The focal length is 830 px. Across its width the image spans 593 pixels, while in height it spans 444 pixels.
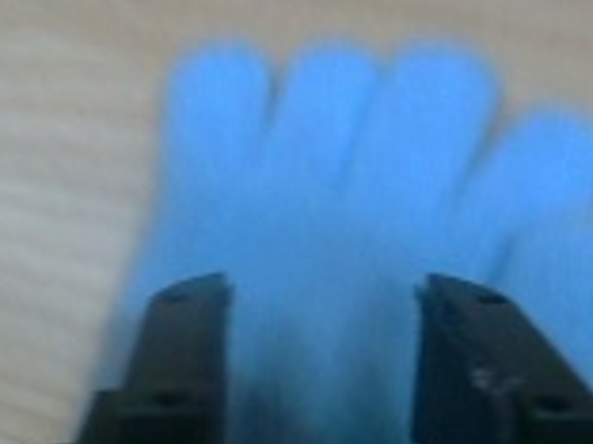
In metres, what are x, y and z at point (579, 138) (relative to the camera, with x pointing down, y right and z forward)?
(-0.012, 0.042, 0.129)

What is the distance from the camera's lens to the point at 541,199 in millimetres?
117

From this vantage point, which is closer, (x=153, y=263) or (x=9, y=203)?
(x=153, y=263)

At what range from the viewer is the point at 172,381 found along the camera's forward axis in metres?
0.075

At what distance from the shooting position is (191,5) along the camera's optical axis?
16.9 centimetres

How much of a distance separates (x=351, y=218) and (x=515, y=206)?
22 mm

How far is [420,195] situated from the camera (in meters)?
0.114

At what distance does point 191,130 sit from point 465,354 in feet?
0.218

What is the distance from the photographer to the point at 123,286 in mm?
134

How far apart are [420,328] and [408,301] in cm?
1.1

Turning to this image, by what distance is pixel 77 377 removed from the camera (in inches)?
4.94

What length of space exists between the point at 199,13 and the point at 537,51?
65 mm

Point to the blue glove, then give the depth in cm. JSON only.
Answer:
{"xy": [370, 199], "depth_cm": 11.3}

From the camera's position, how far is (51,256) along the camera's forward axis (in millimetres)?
138

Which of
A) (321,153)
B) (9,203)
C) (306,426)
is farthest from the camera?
(9,203)

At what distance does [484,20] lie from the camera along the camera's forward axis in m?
0.166

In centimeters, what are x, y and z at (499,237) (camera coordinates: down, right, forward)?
(0.2, 2.6, 11.0)

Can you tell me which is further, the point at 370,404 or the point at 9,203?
the point at 9,203
